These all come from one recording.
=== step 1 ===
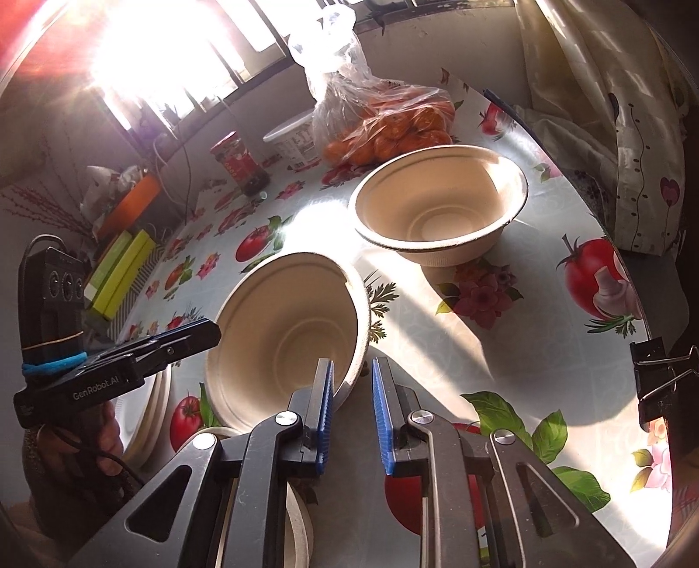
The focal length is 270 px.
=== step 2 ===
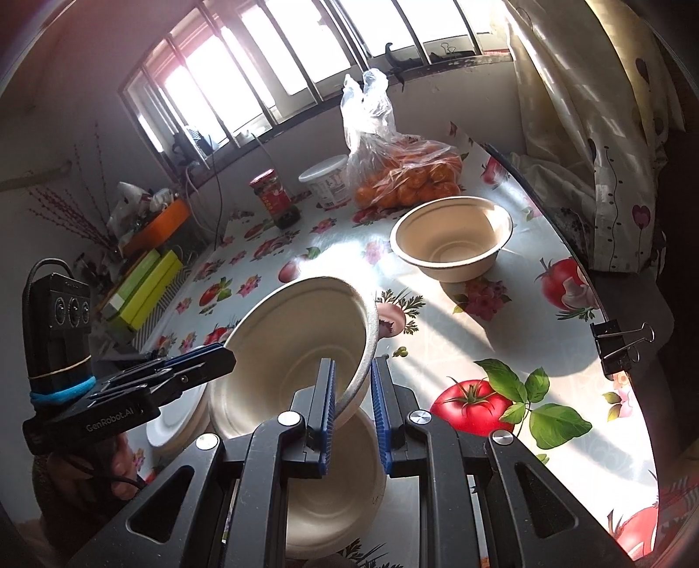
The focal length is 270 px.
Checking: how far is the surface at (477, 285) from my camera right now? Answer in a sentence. The surface at (477, 285) sits about 25.6 centimetres away.
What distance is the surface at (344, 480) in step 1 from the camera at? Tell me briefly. Somewhere near 13.4 centimetres.
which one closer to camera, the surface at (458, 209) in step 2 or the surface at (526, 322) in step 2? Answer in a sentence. The nearer one is the surface at (526, 322) in step 2.
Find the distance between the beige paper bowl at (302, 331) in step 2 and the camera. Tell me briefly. 20.4 centimetres or so.
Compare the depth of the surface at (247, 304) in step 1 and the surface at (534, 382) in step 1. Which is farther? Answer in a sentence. The farther one is the surface at (247, 304) in step 1.
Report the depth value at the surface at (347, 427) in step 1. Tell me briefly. Close to 15.5 centimetres.
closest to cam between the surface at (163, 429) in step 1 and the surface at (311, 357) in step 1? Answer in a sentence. The nearer one is the surface at (311, 357) in step 1.
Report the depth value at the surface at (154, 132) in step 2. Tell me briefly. Approximately 62.9 centimetres.
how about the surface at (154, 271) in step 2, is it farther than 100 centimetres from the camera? No.
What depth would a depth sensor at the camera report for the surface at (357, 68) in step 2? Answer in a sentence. I'd estimate 50.8 centimetres.
